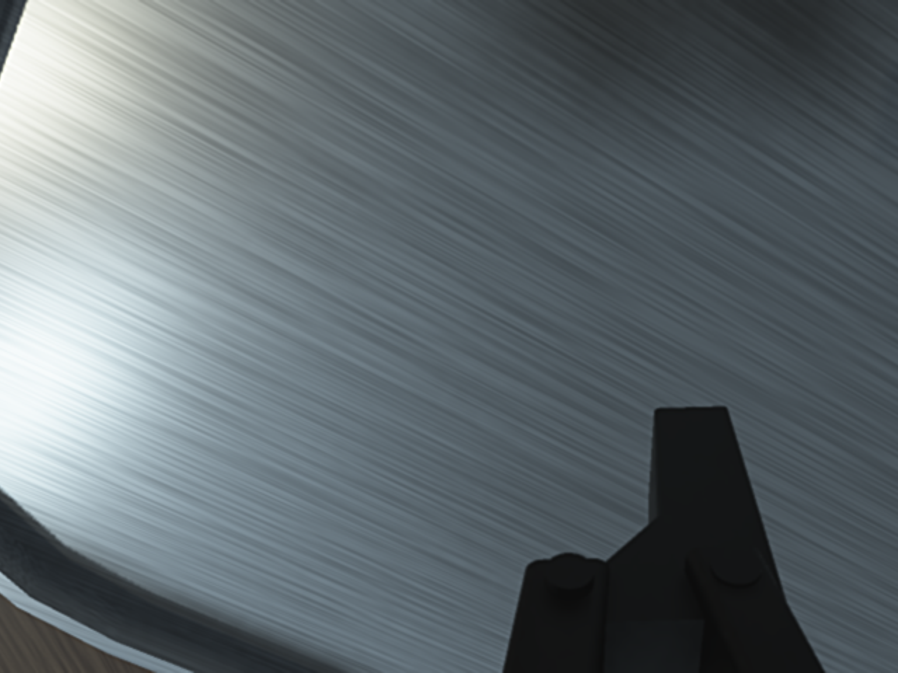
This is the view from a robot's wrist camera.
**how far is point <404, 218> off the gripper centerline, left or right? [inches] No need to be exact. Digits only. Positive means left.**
2

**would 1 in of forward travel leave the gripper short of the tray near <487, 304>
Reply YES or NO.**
YES.

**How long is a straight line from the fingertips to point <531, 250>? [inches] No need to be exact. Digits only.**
3

